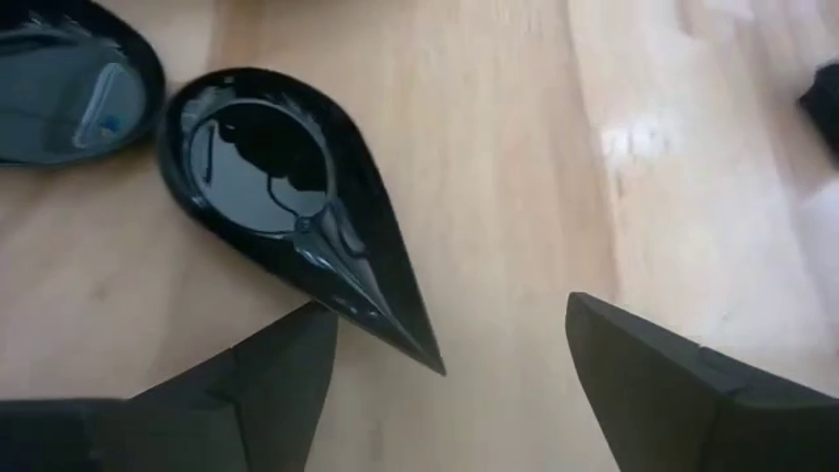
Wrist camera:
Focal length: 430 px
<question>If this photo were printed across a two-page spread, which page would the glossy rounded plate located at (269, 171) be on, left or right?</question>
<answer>left</answer>
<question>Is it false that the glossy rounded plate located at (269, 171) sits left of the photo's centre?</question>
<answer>no</answer>
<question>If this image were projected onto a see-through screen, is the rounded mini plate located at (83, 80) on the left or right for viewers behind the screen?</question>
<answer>right</answer>
